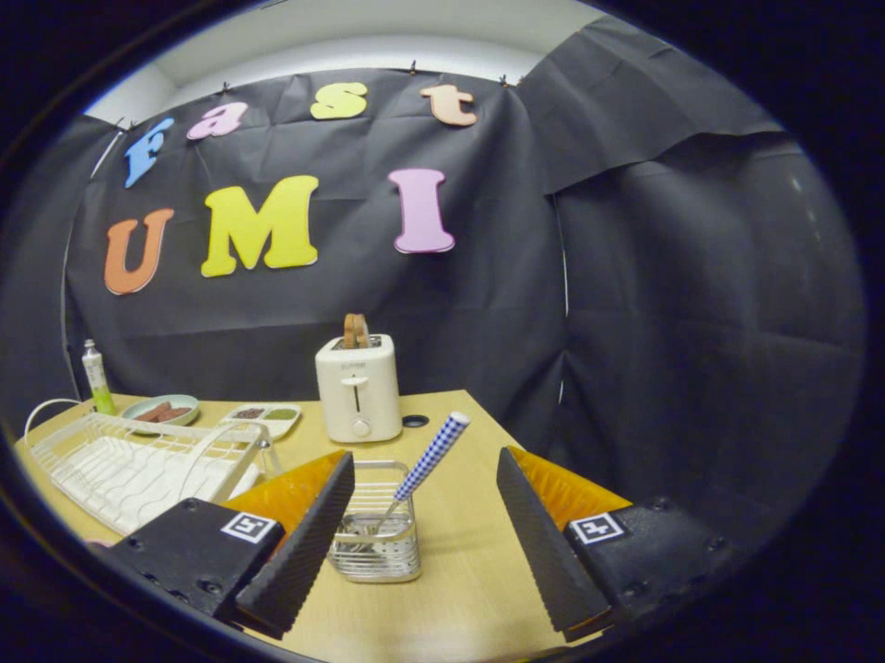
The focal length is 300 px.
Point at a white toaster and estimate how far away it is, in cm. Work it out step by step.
Pixel: (359, 391)
Edges: (318, 392), (397, 383)
Span in pixels = sqrt((397 - 318)^2 + (392 - 383)^2) = 80 px
True span: about 12.0 cm
Depth = focal length * true span / span in pixels = 300 * 12.0 / 80 = 45.0 cm
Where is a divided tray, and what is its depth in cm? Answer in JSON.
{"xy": [262, 416], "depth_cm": 51.6}
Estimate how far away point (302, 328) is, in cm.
69.8
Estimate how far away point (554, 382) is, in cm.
85.8
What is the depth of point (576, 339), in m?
0.780
